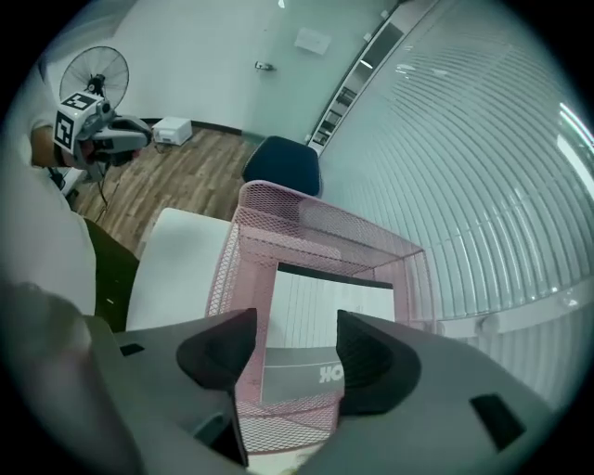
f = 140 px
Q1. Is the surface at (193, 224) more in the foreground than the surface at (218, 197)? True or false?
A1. True.

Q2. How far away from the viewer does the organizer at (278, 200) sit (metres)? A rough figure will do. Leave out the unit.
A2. 0.15

